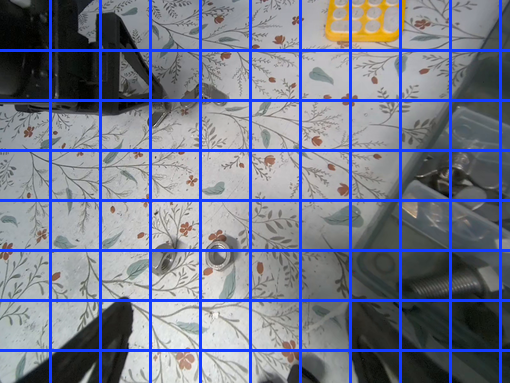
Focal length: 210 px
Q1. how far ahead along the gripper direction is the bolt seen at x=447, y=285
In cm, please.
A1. 4.3

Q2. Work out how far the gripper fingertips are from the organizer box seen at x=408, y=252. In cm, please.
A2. 16.4

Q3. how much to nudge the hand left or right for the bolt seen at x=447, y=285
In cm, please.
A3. 14.9 right

